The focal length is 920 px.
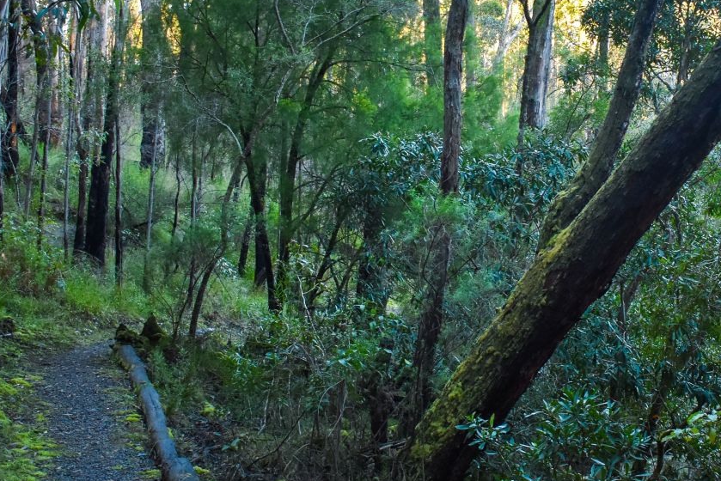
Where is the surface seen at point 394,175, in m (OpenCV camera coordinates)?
(0.43, -0.77, 10.86)

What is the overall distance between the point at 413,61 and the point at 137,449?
866 centimetres

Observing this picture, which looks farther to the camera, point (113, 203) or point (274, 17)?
point (113, 203)

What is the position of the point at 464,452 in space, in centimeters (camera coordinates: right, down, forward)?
(84, 168, 730)

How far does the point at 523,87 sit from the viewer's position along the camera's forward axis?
546 inches

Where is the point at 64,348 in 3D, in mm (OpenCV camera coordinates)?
(-4236, 1548, 14040)

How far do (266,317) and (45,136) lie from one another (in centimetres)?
1162

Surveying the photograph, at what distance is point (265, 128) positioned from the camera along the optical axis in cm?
1493

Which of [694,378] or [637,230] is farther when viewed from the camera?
[694,378]

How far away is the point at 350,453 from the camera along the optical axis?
7.80 metres

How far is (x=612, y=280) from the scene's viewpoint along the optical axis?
7.76 m

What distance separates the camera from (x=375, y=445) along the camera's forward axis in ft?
26.2

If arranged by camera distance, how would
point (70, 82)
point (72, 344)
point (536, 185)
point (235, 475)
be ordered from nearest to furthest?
1. point (235, 475)
2. point (536, 185)
3. point (72, 344)
4. point (70, 82)

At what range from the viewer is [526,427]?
7560mm

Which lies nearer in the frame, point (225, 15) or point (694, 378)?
point (694, 378)

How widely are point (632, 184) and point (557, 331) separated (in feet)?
4.33

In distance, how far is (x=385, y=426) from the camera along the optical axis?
27.0 feet

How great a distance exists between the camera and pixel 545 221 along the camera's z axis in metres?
8.36

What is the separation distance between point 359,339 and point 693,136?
3.47m

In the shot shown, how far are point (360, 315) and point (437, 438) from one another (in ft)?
6.65

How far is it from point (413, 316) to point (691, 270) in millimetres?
2862

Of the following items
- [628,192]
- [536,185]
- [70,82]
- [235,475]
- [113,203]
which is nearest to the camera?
[628,192]

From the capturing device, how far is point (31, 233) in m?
16.4
